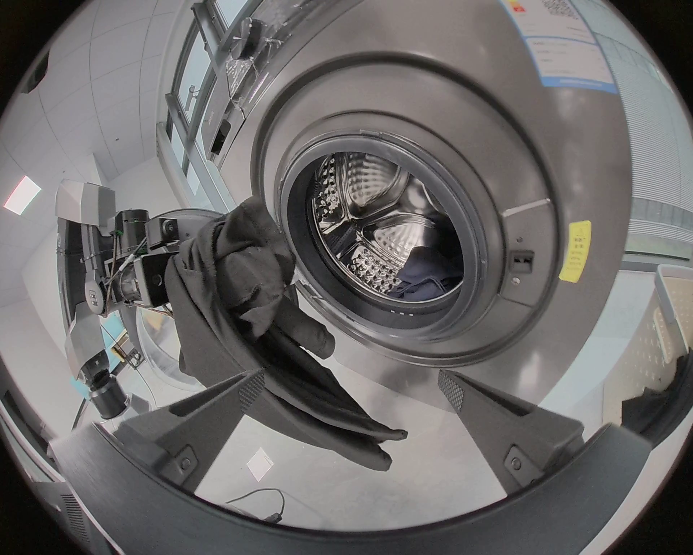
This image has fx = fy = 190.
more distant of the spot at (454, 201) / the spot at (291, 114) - the spot at (291, 114)
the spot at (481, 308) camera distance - 0.182 m
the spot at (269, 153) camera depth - 0.233 m
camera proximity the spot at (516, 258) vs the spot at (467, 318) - the spot at (516, 258)
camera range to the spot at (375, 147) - 0.150 m
